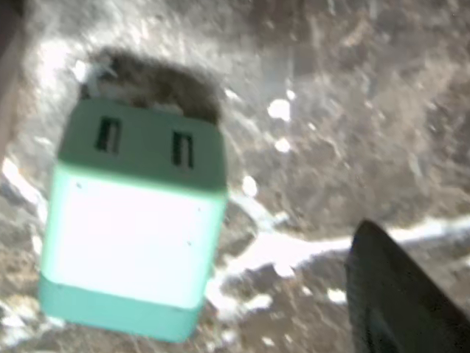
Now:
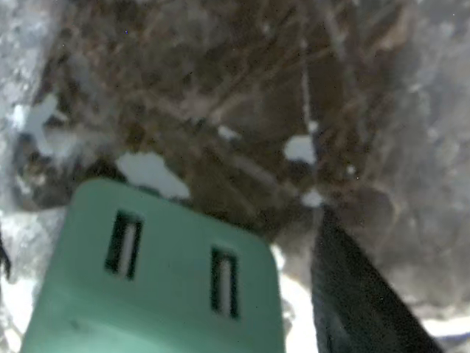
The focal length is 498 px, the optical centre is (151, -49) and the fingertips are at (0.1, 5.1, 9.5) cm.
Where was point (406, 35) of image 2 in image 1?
[360, 38]
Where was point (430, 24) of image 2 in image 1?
[376, 33]
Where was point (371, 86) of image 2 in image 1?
[333, 70]
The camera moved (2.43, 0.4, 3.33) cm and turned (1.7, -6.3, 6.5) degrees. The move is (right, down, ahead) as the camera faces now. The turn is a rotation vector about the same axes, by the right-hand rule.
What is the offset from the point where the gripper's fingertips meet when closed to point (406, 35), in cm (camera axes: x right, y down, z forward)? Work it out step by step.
Same point in image 1: (360, 38)
Lens distortion: small
With the camera's turn undone = (360, 38) rotated by (-1.7, 6.3, -6.5) degrees = (439, 30)
Parallax in x = 439 − 406 = 33 px
Pixels from centre = 439 − 151 = 288 px
Depth = (focal length × move right − pixels from centre × move ahead) ÷ parallax = (498 × 2.43 − 288 × 3.33) ÷ 33 = (1210.14 − 959.04) ÷ 33 = 251.1 ÷ 33 = 7.6 cm
Right of the camera = (x − centre x) × depth ÷ focal length = (406 − 151) × 7.6 ÷ 498 = 3.9 cm
Down from the camera = (y − centre y) × depth ÷ focal length = (35 − (-49)) × 7.6 ÷ 498 = 1.3 cm
Offset = (right, down, depth) − fingertips = (3.9, 1.3, 7.6) − (0.1, 5.1, 9.5) = (3.8, -3.8, -1.9) cm
If I closed now, would that point be between the fingertips? no
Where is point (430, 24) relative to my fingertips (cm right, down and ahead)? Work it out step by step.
Same point in image 1: (376, 33)
Lens distortion: small
With the camera's turn undone = (376, 33) rotated by (-1.7, 6.3, -6.5) degrees = (456, 23)
Parallax in x = 456 − 430 = 26 px
Pixels from centre = 456 − 151 = 305 px
Depth = (focal length × move right − pixels from centre × move ahead) ÷ parallax = (498 × 2.43 − 305 × 3.33) ÷ 26 = (1210.14 − 1015.65) ÷ 26 = 194.49 ÷ 26 = 7.5 cm
Right of the camera = (x − centre x) × depth ÷ focal length = (430 − 151) × 7.5 ÷ 498 = 4.2 cm
Down from the camera = (y − centre y) × depth ÷ focal length = (24 − (-49)) × 7.5 ÷ 498 = 1.1 cm
Offset = (right, down, depth) − fingertips = (4.2, 1.1, 7.5) − (0.1, 5.1, 9.5) = (4.1, -4.0, -2.0) cm
If I closed now, would that point be between the fingertips? no
